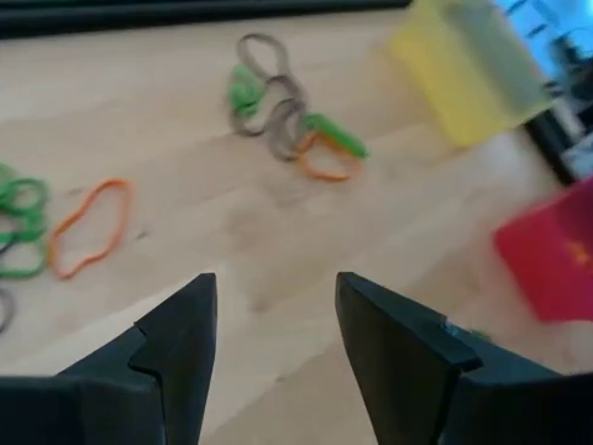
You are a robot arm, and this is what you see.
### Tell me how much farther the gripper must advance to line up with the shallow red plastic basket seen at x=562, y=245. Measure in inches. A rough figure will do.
10 in.

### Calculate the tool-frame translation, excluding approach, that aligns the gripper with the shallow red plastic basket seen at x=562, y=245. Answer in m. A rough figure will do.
0.31 m right and 0.09 m down.

